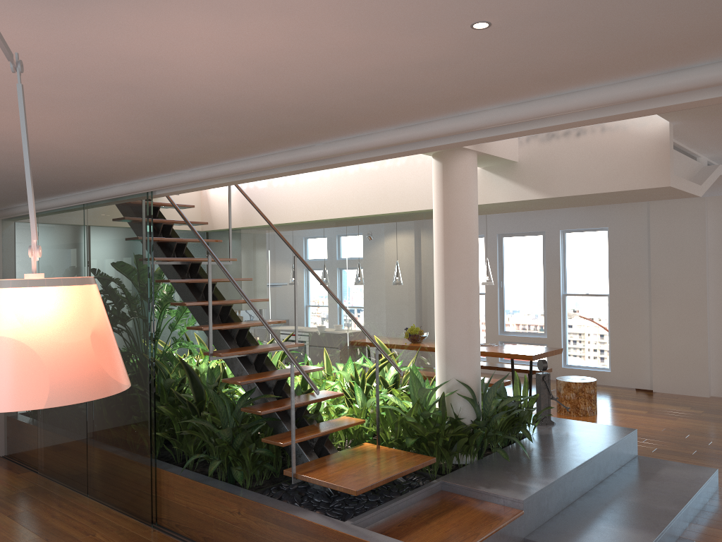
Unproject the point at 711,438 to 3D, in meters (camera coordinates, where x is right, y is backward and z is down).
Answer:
(3.51, -6.26, 1.68)

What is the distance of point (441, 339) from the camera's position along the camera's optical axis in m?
4.51

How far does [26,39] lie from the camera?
1.68 metres

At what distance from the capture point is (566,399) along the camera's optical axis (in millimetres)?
7361

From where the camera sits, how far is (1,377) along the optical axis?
44.1 inches

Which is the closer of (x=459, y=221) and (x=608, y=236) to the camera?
(x=459, y=221)

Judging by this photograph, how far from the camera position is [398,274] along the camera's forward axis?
5977 mm

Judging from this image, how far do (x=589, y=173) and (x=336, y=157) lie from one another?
7.59ft

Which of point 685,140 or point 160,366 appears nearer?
point 685,140

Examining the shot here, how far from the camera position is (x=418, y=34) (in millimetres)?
1689

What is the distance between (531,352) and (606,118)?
570 centimetres

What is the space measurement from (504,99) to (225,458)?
2841 millimetres

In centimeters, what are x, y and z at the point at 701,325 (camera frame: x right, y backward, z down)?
(452, -830, 73)

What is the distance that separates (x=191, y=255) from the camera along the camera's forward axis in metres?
5.22

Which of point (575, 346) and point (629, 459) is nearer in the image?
point (629, 459)

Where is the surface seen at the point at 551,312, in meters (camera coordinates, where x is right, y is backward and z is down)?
(2.98, -9.78, 0.66)

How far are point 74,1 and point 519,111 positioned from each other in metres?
1.56

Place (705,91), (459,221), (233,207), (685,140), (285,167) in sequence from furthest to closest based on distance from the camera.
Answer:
(233,207)
(685,140)
(459,221)
(285,167)
(705,91)

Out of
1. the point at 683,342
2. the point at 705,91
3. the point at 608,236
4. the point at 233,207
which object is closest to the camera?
the point at 705,91

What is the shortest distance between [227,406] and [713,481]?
144 inches

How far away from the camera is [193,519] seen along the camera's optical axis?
4058mm

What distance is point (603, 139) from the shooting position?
4.56 m

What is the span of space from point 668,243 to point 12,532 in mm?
8152
